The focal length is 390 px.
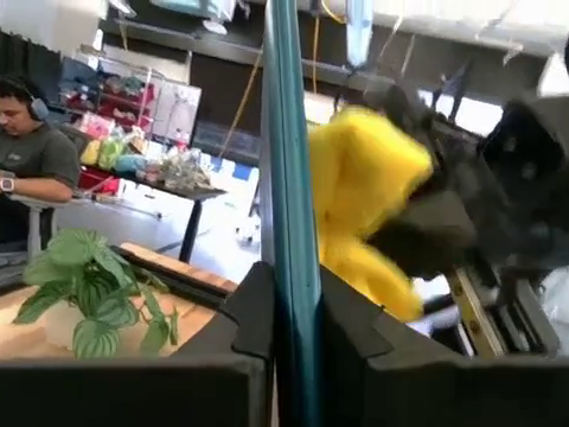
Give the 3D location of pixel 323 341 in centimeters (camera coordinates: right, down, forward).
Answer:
(0.8, 2.7, 8.1)

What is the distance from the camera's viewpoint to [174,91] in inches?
179.29

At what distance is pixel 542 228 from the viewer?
21.9 centimetres

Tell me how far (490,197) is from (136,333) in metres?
0.44

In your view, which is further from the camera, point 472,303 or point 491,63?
point 491,63

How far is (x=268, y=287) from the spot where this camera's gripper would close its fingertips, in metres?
0.02

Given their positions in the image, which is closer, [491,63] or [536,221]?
[536,221]

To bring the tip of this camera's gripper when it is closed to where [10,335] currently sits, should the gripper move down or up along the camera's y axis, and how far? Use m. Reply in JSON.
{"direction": "down", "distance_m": 0.136}

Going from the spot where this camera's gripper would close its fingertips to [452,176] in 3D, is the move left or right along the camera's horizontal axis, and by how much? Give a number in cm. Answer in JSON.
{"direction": "right", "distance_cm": 9.5}

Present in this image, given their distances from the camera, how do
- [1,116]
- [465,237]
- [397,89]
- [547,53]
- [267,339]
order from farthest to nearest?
[547,53] → [1,116] → [397,89] → [465,237] → [267,339]

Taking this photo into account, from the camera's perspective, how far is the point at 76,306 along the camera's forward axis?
1.421 ft

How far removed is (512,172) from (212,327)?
0.690 ft

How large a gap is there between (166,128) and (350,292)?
4801mm

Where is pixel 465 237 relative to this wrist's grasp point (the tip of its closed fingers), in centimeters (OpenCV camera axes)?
(9.1, -0.7, 9.6)

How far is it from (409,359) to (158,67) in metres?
5.20

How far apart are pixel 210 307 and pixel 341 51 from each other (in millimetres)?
4552

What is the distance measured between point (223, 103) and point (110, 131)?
2147mm

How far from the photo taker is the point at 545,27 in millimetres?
4208

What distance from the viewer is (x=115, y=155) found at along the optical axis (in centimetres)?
249.4

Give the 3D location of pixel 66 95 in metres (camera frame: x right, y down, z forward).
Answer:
(-2.706, -1.467, 4.571)

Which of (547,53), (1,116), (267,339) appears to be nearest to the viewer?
(267,339)

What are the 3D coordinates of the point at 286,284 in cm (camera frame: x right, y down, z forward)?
(0.0, 1.5, 8.3)

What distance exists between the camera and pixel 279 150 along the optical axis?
88 millimetres

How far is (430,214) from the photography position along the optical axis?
212mm

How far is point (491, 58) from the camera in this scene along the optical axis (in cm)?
455.7

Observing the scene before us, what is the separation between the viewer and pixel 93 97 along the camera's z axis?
4610 mm

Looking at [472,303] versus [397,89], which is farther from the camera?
[397,89]
